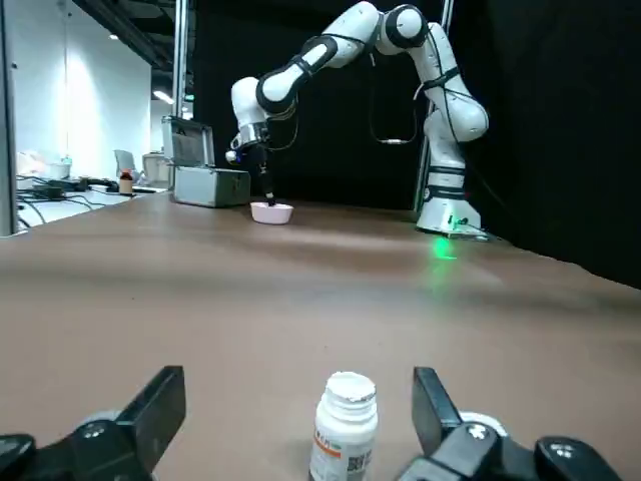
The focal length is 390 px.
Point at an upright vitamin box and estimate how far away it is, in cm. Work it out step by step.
Pixel: (345, 427)
Edge pixels: (315, 424), (375, 431)
Size in pixels = sqrt((375 - 315)^2 + (431 - 424)^2) = 60 px
Physical size: about 3.2 cm
Depth = focal length * physical size / size in pixels = 390 * 3.2 / 60 = 20.8 cm
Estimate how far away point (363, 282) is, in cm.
60.7
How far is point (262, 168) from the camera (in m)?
1.12
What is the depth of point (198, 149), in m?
1.45
